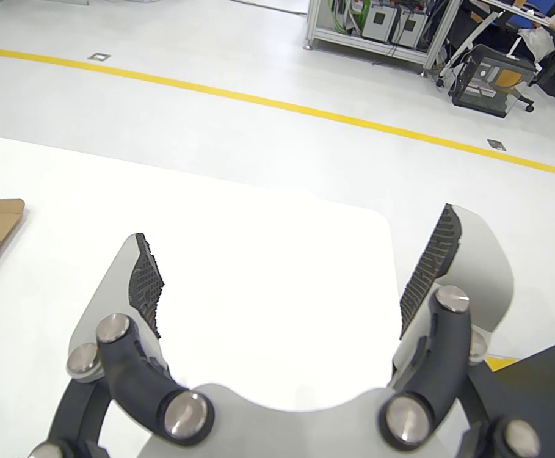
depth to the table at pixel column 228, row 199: 432 millimeters.
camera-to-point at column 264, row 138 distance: 1634 millimeters.
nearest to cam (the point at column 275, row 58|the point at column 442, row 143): The point at column 442, row 143.
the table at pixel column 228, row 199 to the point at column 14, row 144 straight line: 346 millimeters.
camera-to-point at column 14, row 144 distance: 459 millimeters.
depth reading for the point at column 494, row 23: 2098 millimeters.
